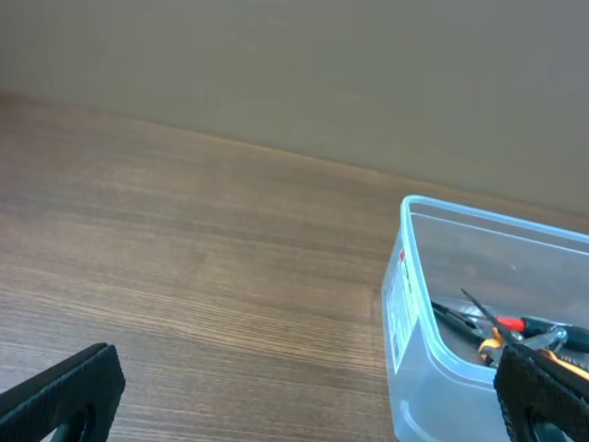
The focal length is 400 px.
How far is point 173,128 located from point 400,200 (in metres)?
0.352

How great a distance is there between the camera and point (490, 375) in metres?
0.187

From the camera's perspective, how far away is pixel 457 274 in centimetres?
35.8

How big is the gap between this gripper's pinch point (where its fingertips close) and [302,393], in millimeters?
198

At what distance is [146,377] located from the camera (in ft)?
0.866

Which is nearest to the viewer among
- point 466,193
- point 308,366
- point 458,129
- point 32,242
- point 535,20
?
point 308,366

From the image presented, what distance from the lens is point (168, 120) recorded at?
612 mm

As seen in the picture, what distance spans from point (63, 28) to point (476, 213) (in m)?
0.582

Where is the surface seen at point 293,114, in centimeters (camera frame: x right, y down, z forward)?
(0.0, -15.6, 58.9)

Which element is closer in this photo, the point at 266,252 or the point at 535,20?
the point at 266,252

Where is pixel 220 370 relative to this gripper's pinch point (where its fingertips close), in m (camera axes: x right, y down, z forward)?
(-0.055, 0.069, 0.183)

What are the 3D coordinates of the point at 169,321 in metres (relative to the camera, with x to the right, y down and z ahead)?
(-0.094, 0.076, 0.306)

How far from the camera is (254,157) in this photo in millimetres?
574

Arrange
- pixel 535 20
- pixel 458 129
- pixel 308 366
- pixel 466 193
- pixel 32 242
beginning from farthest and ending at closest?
pixel 466 193
pixel 458 129
pixel 535 20
pixel 32 242
pixel 308 366

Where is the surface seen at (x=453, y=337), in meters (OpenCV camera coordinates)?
(0.140, 0.102, 0.344)

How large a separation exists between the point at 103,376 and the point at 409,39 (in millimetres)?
546

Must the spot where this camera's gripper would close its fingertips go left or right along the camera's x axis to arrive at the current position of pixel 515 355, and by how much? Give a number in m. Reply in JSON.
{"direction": "right", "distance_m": 0.046}

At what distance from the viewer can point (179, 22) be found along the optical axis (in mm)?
538

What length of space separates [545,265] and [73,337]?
385mm

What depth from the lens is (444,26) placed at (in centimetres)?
50.6

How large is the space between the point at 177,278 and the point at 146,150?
250 millimetres

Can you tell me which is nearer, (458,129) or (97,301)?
(97,301)

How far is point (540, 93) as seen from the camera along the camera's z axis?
21.12 inches

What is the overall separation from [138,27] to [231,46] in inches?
5.02

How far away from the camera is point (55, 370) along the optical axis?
0.078 metres

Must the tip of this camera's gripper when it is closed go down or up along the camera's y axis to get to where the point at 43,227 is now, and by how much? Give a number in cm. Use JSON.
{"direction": "up", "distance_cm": 2.8}

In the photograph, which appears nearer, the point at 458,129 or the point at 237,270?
the point at 237,270
